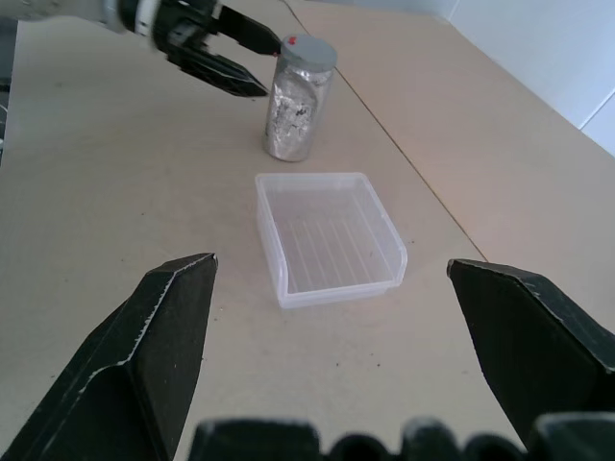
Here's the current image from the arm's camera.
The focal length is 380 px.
depth to the spot at pixel <389, 376> ... 11 in
the spot at pixel <237, 243> z-depth ... 12 in
the spot at pixel <331, 424> depth (from camera) ... 9 in
